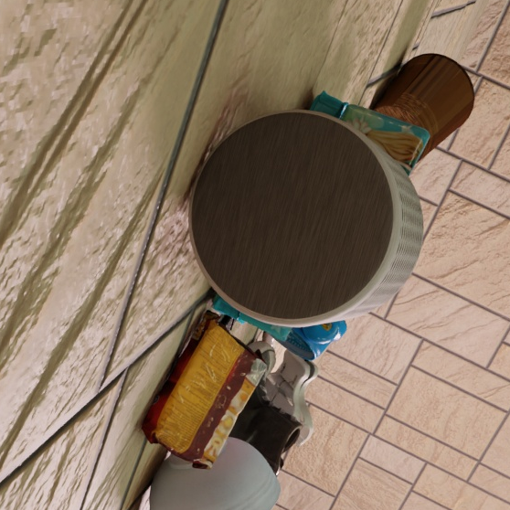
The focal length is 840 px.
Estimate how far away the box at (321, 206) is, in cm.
77.6
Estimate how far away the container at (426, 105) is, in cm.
126.7
